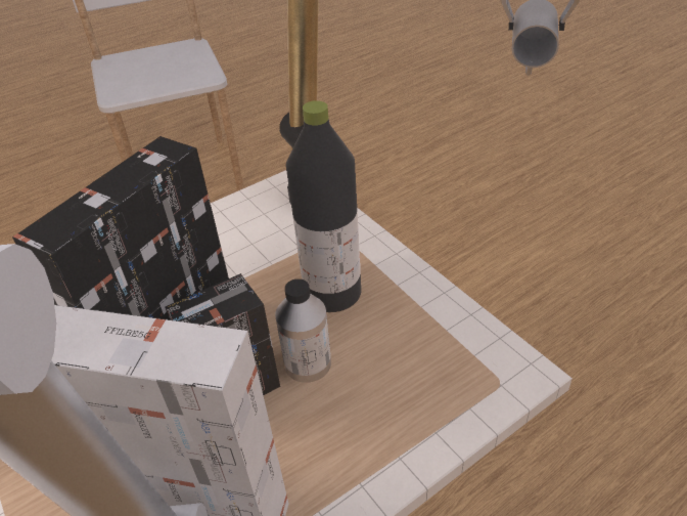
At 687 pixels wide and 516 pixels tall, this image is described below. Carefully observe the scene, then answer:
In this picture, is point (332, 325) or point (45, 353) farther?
point (332, 325)

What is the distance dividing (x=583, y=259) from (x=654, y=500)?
842 mm

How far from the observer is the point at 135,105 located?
7.012 feet

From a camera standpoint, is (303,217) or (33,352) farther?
(303,217)

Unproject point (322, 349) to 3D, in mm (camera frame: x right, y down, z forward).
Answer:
(-27, 117, 809)

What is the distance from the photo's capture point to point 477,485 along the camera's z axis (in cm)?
154.2

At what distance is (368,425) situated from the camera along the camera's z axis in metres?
0.784

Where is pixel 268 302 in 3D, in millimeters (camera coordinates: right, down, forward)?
(-113, 67, 949)

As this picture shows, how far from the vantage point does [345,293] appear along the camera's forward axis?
90.8 cm

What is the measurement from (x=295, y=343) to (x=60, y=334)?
31.7cm

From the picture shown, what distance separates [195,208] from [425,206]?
5.565ft

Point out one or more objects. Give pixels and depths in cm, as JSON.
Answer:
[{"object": "bottle", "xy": [325, 211], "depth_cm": 80.1}, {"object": "box", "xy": [178, 406], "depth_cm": 50.2}, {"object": "mug", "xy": [535, 39], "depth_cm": 122.0}]

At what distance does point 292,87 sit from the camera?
0.973m

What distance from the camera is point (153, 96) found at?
2.144m

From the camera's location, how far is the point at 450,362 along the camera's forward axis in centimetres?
84.8

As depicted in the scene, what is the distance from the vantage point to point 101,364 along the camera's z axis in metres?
0.496

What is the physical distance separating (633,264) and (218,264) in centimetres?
168.5

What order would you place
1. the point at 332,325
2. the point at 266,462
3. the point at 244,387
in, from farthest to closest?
1. the point at 332,325
2. the point at 266,462
3. the point at 244,387
